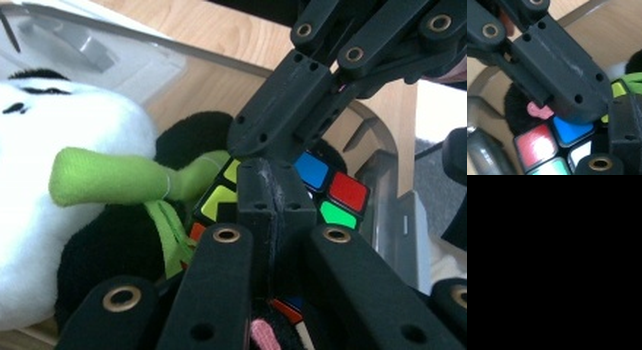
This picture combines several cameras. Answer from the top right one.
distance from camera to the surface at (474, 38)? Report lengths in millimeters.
It's 103 mm away.
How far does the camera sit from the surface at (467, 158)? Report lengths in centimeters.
About 30.0 cm from the camera.
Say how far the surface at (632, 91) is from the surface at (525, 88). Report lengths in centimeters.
Approximately 5.1 cm.
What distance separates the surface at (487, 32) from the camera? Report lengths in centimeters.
10.6 cm from the camera.
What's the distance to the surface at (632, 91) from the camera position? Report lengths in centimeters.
Around 13.0 cm.
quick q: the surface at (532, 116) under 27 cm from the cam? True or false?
True
